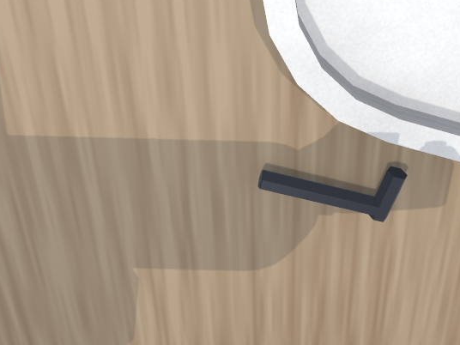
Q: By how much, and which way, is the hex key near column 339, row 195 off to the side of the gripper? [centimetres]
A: right 2.2 centimetres
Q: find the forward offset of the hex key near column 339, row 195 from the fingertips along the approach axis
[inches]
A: 3.5 inches
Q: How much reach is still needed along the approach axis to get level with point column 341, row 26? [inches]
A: 3.5 inches
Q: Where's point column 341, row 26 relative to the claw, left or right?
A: right
